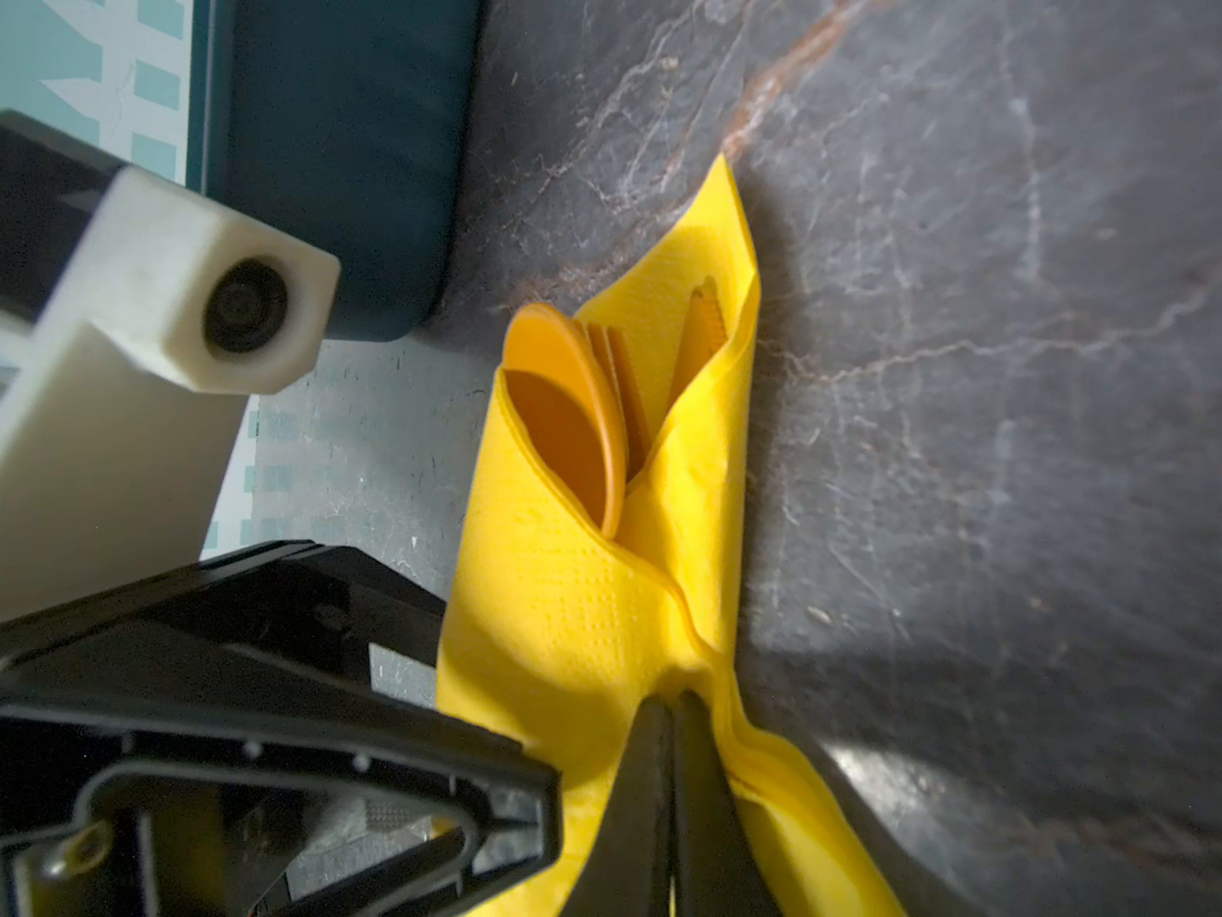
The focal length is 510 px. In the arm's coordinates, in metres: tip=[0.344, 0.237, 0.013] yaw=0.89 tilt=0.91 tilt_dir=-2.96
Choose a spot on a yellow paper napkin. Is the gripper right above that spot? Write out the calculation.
Yellow paper napkin: pixel (583, 622)
Going straight down, the gripper lands at: (692, 720)
Offset right in the picture ≈ -0.007 m
Offset up in the picture ≈ 0.020 m
Picture right, in the arm's axes = (cos(yaw), sin(yaw)) = (cos(0.89), sin(0.89)) = (0.629, 0.777)
Picture up, in the arm's axes = (-sin(yaw), cos(yaw)) = (-0.777, 0.629)
Move = offset right × picture right + offset up × picture up = -0.007 × (0.629, 0.777) + 0.020 × (-0.777, 0.629) = (-0.020, 0.007) m
Goal = tip + move = (0.344, 0.237) + (-0.020, 0.007) = (0.324, 0.244) m
Distance to move = √((-0.020)² + 0.007²) = 0.021 m
Lined up (within 0.02 m)? 0.021 ≥ 0.02, so no
